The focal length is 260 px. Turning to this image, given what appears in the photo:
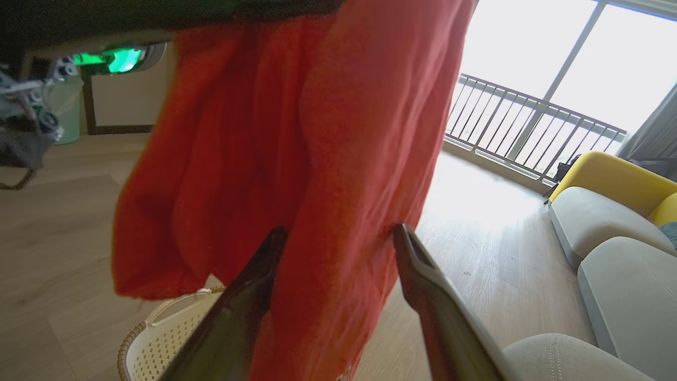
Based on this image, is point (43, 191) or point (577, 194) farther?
point (577, 194)

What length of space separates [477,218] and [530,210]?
921 mm

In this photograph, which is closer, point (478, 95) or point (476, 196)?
point (476, 196)

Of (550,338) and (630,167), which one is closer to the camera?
(550,338)

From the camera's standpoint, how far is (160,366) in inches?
18.65

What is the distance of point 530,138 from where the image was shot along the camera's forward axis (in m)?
3.09

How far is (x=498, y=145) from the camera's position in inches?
129.47

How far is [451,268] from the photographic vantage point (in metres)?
1.10

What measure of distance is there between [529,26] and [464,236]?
2.93 m

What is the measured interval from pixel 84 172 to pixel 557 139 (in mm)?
4021

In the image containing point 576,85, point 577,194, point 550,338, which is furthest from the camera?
point 576,85

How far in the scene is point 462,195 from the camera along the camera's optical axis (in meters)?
2.01

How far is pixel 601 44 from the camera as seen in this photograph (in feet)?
8.43

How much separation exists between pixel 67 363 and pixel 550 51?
4130 mm

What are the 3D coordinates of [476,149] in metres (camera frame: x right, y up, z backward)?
(1.780, 0.529, -3.362)

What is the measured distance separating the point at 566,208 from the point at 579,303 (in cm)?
98.6

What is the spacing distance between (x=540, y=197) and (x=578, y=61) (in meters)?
1.52

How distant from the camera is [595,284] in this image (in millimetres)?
1103

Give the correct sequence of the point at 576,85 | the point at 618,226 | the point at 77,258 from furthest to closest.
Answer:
the point at 576,85 → the point at 618,226 → the point at 77,258

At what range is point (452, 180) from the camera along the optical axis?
89.71 inches

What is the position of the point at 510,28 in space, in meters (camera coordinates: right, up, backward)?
(1.992, 1.867, -2.951)

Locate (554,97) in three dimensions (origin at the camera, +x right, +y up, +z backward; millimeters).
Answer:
(2438, 1055, -2886)

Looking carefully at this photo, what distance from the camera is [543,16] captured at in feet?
9.10
